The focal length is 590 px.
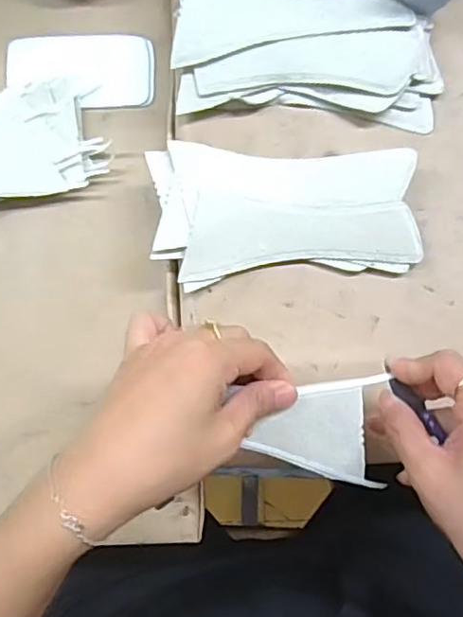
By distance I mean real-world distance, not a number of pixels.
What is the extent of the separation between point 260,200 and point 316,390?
13.5 centimetres

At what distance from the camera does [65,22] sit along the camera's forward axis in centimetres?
44.9

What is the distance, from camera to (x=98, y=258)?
43.4 cm

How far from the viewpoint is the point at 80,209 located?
0.434 m

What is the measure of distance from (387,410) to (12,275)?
28.1 cm

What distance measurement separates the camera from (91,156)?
431mm

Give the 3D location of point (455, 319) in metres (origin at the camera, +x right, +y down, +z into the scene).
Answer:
(0.151, 0.008, 0.397)

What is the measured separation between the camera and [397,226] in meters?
0.386

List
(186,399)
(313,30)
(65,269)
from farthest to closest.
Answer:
(65,269) > (313,30) > (186,399)

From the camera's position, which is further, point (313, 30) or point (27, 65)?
point (27, 65)

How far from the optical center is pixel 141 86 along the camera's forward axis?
1.453ft

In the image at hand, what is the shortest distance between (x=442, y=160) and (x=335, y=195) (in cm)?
8.1

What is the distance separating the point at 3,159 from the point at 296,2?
22.7cm

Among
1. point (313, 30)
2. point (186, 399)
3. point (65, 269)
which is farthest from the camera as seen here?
point (65, 269)

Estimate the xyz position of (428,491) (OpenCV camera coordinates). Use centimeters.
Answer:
(10.0, 9.3, 29.5)

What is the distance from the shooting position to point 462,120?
40.8 cm

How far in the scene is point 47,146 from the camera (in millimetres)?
428

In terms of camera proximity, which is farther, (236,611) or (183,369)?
(236,611)

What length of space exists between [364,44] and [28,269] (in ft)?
0.910

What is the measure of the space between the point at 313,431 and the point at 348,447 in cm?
2.3

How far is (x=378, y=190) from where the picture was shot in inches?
15.16

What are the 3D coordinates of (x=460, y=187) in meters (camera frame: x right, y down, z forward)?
(0.155, -0.081, 0.404)

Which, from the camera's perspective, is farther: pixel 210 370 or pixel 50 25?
pixel 50 25
